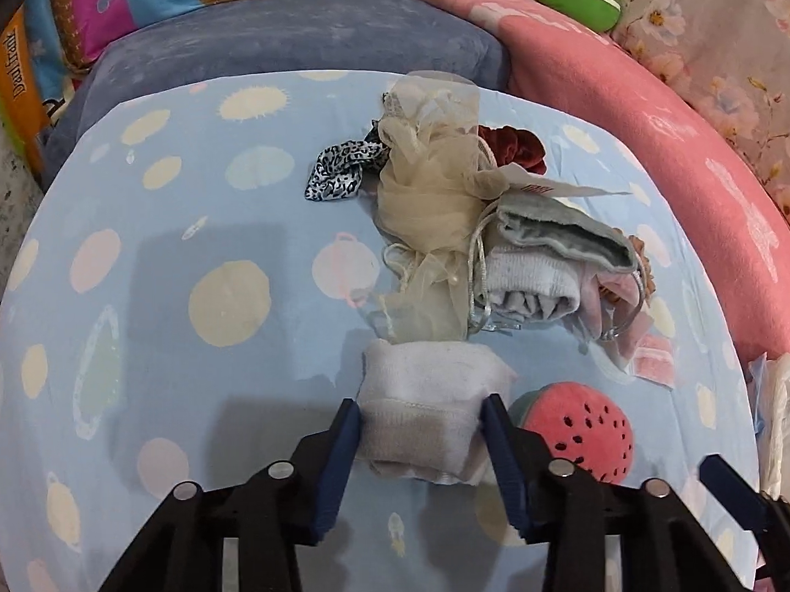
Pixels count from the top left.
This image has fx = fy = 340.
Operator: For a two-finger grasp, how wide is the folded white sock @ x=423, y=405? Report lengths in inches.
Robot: 1.8 in
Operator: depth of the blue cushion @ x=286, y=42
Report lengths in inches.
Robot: 12.0 in
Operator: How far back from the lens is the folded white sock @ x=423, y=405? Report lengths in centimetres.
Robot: 11.9 cm
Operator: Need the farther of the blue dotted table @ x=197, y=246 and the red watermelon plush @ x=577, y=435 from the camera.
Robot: the blue dotted table
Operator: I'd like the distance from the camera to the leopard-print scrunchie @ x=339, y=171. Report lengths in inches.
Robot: 7.2 in
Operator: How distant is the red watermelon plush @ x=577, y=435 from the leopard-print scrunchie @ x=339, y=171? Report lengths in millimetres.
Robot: 186 mm
